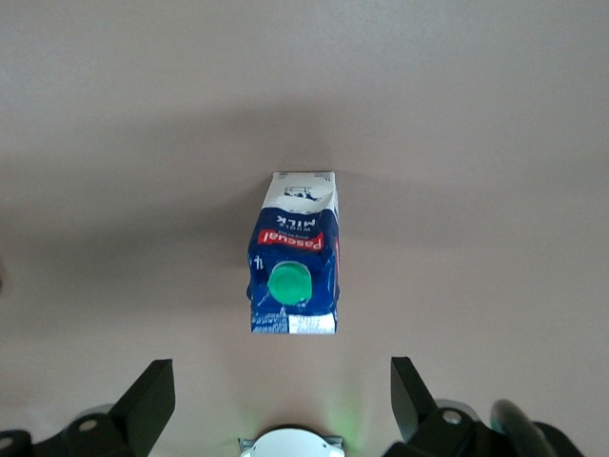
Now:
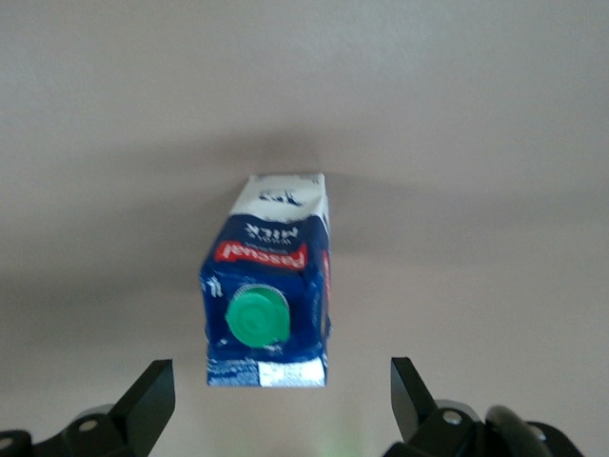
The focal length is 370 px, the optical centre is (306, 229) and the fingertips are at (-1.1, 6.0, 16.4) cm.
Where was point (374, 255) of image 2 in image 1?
[375, 238]
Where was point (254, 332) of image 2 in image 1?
[287, 294]
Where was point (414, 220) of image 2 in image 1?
[410, 210]
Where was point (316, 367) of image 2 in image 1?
[329, 319]
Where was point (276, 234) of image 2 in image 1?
[299, 224]
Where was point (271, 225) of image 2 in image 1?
[295, 216]
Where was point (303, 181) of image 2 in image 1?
[317, 179]
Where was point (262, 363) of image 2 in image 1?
[291, 316]
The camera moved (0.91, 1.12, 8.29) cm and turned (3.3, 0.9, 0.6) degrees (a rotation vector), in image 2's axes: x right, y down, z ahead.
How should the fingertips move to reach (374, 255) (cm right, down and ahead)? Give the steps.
In image 1: (375, 238)
Lens distortion: small
Without the rotation = (375, 238) rotated by (-3.3, -0.9, -0.6) degrees = (369, 259)
Parallax in x = 369 - 374 = -5 px, too small to triangulate
Depth ~ 40.6 cm
Right of the camera = (x - centre x) * depth / focal length = (374 - 306) * 40.6 / 370 = 7.5 cm
Down from the camera = (y - centre y) * depth / focal length = (255 - 229) * 40.6 / 370 = 2.9 cm
Offset = (right, down, depth) - fingertips = (7.5, 2.9, 40.6) - (-1.1, 6.0, 16.4) = (8.6, -3.1, 24.2) cm
If I closed now, would that point be between the fingertips? no
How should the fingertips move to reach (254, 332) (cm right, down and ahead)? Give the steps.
In image 1: (287, 294)
Lens distortion: small
Without the rotation = (287, 294) rotated by (-3.3, -0.9, -0.6) degrees = (282, 317)
Parallax in x = 282 - 254 = 28 px
Pixels from centre = 282 - 306 = -24 px
Depth = (focal length * move right - pixels from centre * move ahead) / parallax = (370 * 0.91 - (-24) * 8.29) / 28 = (336.7 - (-198.96)) / 28 = 535.66 / 28 = 19.1 cm
Right of the camera = (x - centre x) * depth / focal length = (254 - 306) * 19.1 / 370 = -2.7 cm
Down from the camera = (y - centre y) * depth / focal length = (332 - 229) * 19.1 / 370 = 5.3 cm
Offset = (right, down, depth) - fingertips = (-2.7, 5.3, 19.1) - (-1.1, 6.0, 16.4) = (-1.6, -0.7, 2.7) cm
If I closed now, would that point be between the fingertips? no
